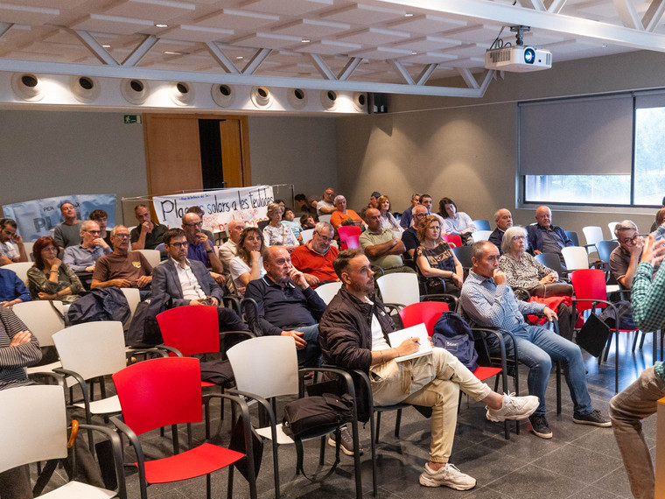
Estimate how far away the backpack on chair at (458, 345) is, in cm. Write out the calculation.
Opposite edges: (434, 326), (478, 356)
Physical size: about 32.4 cm
Apparent size = sqrt((478 - 434)^2 + (356 - 326)^2) = 53 px
Focal length: about 640 px
Depth = focal length * physical size / apparent size = 640 * 32.4 / 53 = 391.2 cm
